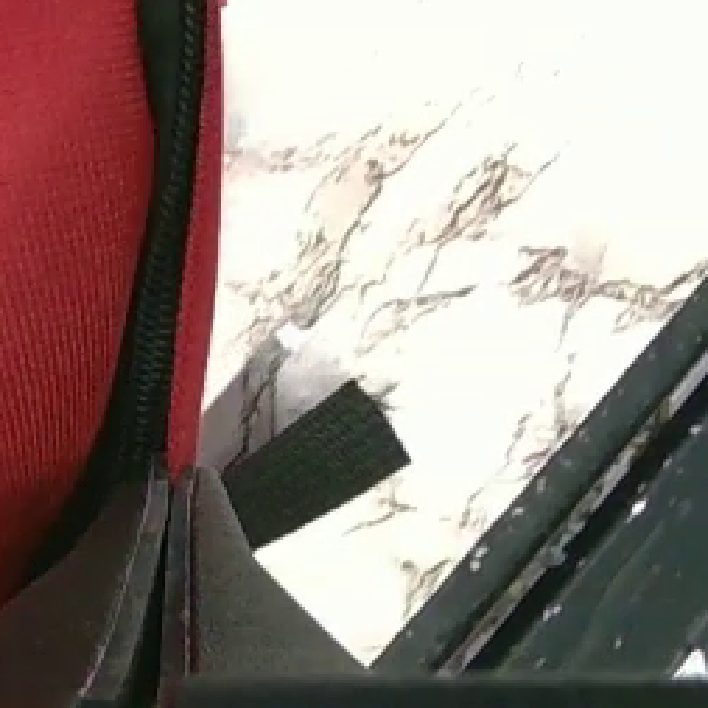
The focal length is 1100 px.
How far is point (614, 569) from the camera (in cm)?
28.6
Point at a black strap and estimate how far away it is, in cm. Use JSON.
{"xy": [337, 451], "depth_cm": 24.4}
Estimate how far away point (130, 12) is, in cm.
15.4
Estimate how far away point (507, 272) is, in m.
0.261
